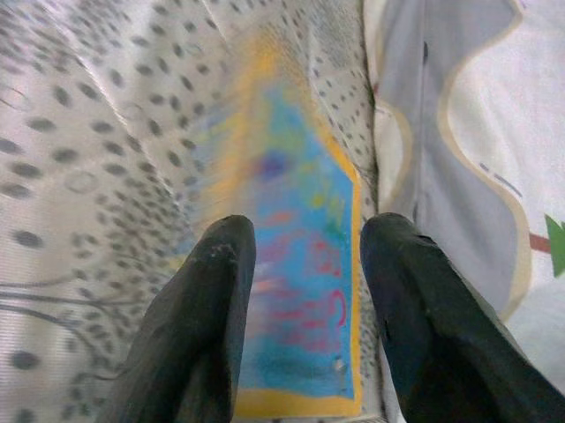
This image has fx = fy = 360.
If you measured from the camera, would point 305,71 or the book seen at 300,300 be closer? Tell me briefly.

Looks like the book seen at 300,300.

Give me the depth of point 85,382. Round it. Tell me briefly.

Depth: 13 cm.

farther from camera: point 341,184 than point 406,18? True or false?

False.

